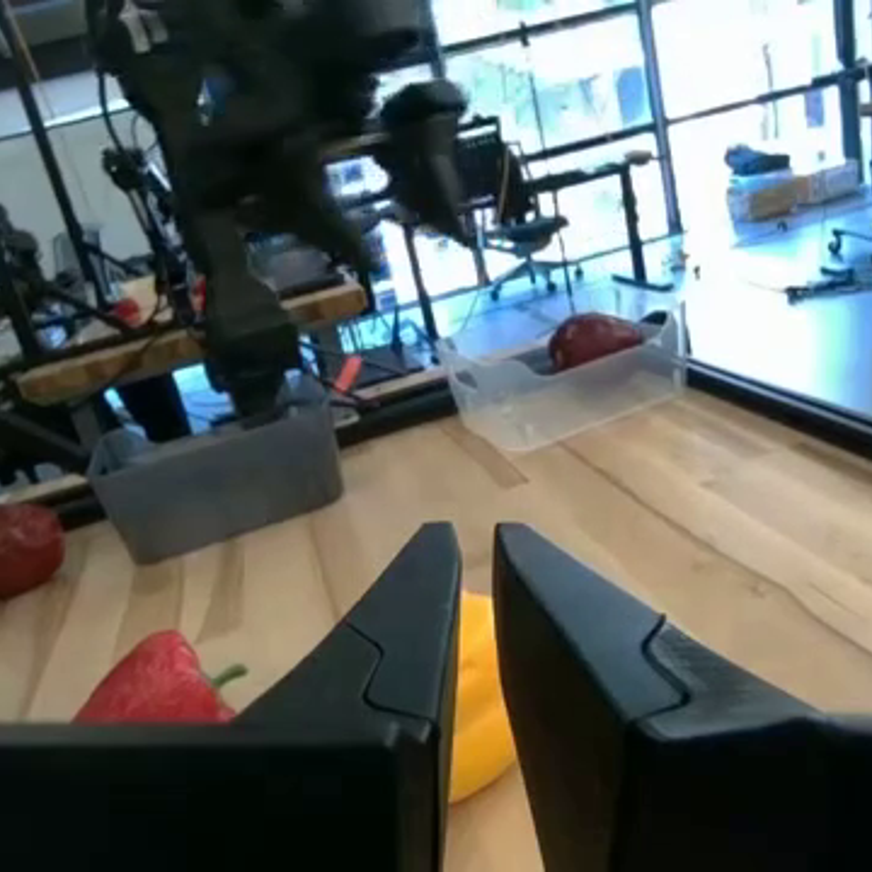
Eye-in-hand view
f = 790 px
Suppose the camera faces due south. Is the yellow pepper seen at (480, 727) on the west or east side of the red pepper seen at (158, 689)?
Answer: West
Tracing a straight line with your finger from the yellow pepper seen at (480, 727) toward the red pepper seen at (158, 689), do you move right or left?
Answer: Left
